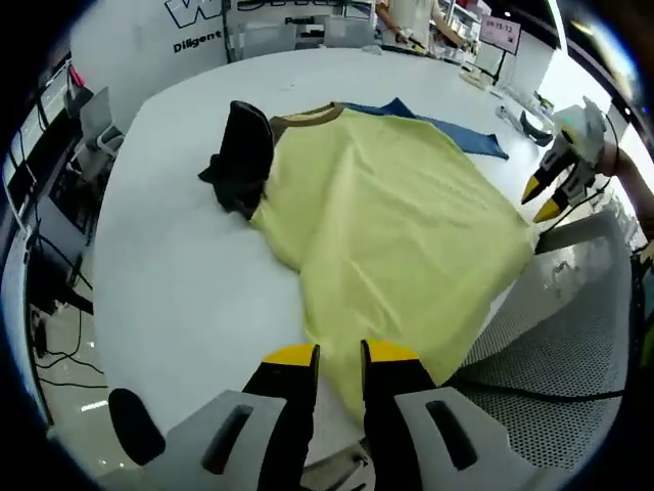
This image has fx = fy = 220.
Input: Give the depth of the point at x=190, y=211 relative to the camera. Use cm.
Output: ~22.2 centimeters
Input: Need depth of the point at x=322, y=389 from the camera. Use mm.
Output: ~147 millimeters
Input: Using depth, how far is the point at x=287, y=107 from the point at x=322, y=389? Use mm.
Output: ~440 millimeters
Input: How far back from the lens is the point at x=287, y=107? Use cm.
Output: ~35.3 centimeters
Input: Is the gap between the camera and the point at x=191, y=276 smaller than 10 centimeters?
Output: no
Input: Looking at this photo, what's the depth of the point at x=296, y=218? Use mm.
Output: ~213 millimeters
